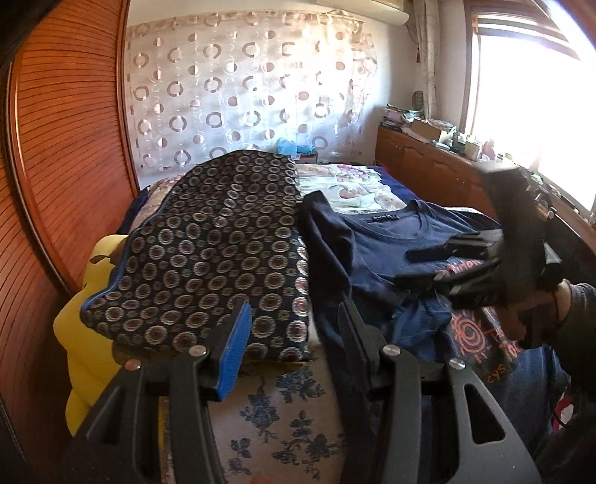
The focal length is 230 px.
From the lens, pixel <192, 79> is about 1.34 meters away.
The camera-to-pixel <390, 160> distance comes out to 1.97 meters.
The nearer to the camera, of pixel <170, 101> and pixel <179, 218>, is pixel <179, 218>.
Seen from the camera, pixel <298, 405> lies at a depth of 0.16 meters.
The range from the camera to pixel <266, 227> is 0.22 meters.
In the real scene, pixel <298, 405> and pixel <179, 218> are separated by 0.21 meters, point to point.
